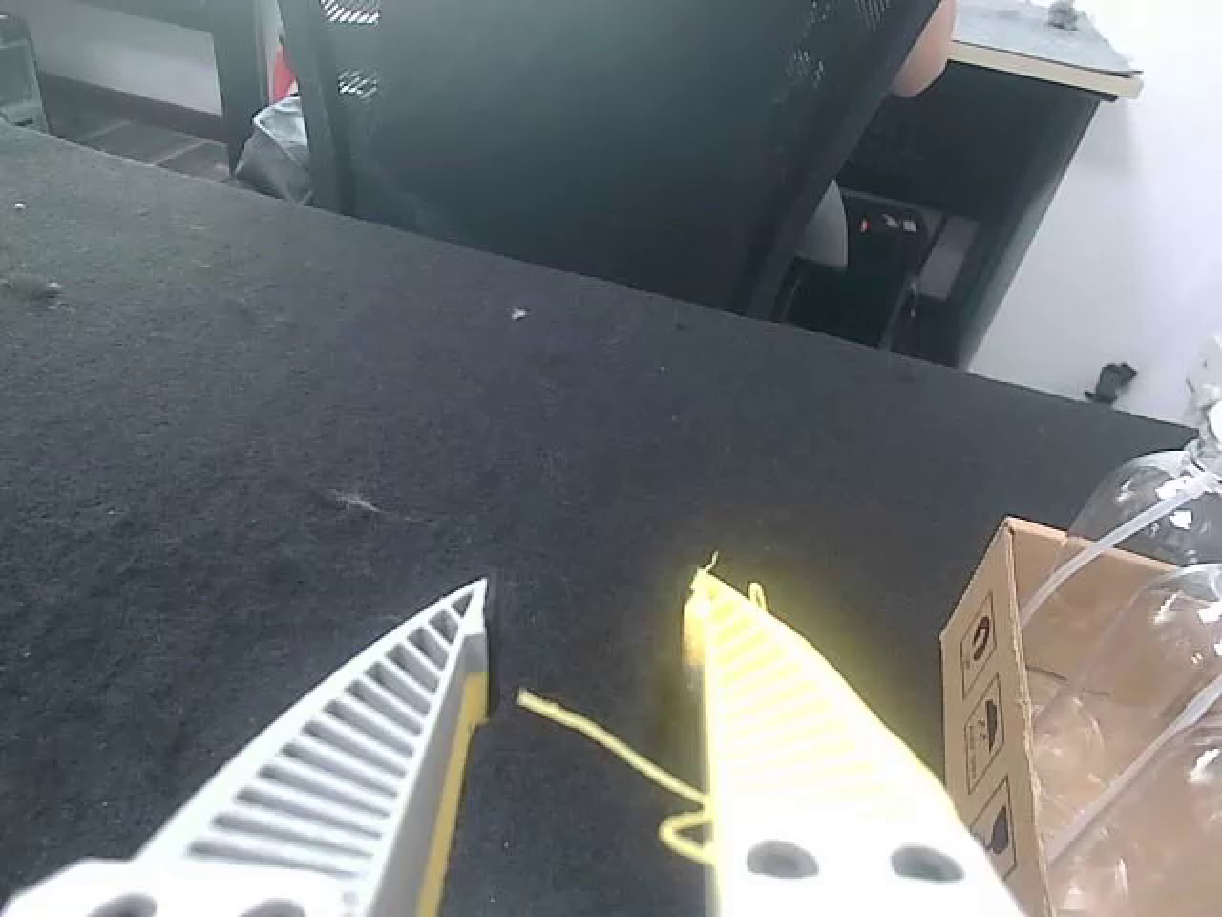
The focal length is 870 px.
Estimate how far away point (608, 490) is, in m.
0.326
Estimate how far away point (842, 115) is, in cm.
61.1
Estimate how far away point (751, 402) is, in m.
0.389
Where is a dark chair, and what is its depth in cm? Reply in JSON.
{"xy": [573, 115], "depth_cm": 64.4}
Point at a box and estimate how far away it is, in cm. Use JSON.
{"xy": [993, 667], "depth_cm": 23.6}
